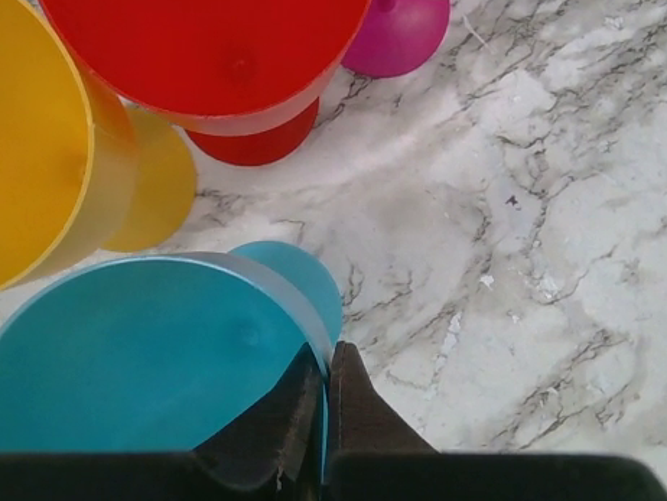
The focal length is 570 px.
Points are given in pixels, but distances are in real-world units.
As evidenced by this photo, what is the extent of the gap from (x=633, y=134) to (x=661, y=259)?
0.245ft

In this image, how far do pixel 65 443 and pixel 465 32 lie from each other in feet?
0.901

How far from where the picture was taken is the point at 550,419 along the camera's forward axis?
0.323 m

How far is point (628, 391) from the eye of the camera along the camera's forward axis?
12.84 inches

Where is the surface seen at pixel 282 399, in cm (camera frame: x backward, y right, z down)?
(-10.2, -0.9, 2.7)

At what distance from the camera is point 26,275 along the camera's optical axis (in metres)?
0.142

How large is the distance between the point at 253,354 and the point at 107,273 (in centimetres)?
5.7

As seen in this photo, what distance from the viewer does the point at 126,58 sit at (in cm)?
17.1

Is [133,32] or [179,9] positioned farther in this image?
[179,9]

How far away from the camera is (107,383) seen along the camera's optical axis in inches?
6.30

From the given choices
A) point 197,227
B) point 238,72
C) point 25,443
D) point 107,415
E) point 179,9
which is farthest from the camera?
point 197,227

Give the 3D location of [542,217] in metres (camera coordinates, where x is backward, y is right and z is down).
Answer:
(-0.318, 0.119, -0.019)

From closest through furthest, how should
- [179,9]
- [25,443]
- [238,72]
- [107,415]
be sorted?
[25,443]
[107,415]
[179,9]
[238,72]

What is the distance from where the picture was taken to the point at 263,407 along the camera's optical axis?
9.7cm

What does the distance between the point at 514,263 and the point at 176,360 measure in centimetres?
21.0

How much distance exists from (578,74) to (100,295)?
0.927 ft

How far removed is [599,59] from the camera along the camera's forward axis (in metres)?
0.317

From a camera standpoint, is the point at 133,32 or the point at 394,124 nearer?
the point at 133,32

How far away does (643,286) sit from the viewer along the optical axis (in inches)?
12.76

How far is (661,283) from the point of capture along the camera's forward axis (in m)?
0.325

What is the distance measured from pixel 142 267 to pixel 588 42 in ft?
0.926

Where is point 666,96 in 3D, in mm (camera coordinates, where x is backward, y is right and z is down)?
(-321, 191, -89)

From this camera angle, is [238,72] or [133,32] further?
[238,72]
